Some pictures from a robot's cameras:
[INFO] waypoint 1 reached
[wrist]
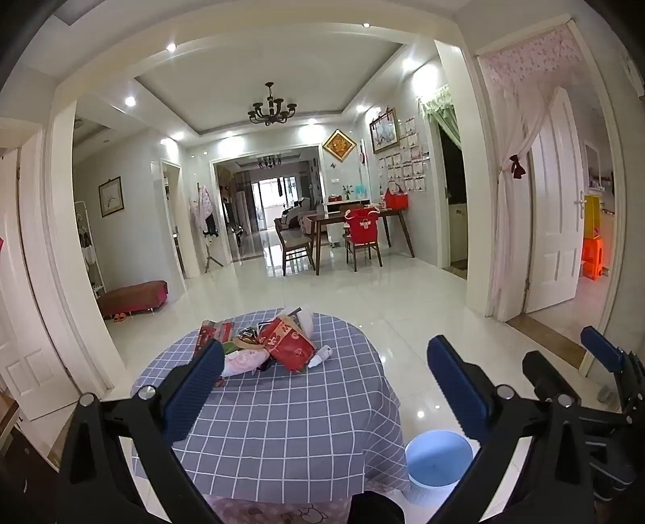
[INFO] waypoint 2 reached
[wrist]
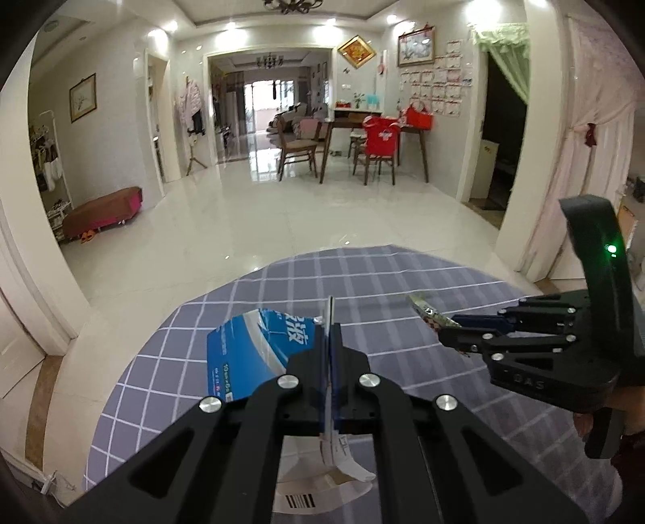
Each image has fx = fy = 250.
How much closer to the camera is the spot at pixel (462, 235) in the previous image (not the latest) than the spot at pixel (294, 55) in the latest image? 75 centimeters.
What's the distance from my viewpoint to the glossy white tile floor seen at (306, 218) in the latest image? 198 centimeters.
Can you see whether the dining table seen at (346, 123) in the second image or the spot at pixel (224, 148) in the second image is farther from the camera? The spot at pixel (224, 148) in the second image.
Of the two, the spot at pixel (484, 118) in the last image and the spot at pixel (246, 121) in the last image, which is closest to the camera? The spot at pixel (484, 118) in the last image.
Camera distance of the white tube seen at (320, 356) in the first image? 42 centimeters.
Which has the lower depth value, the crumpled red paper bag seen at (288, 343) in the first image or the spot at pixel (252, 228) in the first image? The crumpled red paper bag seen at (288, 343) in the first image.
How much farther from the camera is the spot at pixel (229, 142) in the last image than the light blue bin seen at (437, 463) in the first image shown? 344 centimeters.
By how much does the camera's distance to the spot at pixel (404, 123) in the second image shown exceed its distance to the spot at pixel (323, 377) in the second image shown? 253 centimeters.
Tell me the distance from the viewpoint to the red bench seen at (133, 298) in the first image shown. 249 centimeters.
